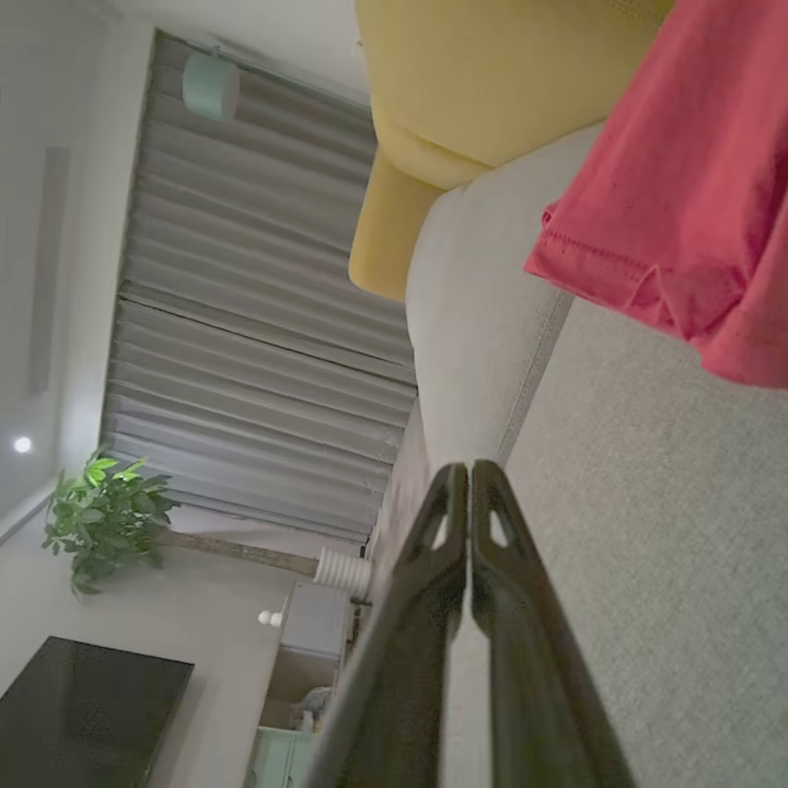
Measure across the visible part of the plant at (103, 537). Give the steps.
Real size: about 72.8 cm
Opposite edges: (87, 593), (125, 468)
Size in pixels = sqrt((125 - 87)^2 + (593 - 468)^2) = 131 px
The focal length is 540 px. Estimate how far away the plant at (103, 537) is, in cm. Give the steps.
Depth = focal length * real size / size in pixels = 540 * 72.8 / 131 = 300.1 cm
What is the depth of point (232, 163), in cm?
318.9
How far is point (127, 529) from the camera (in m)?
3.13
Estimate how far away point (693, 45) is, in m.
0.16
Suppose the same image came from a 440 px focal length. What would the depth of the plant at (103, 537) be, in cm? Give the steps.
Depth = focal length * real size / size in pixels = 440 * 72.8 / 131 = 244.5 cm
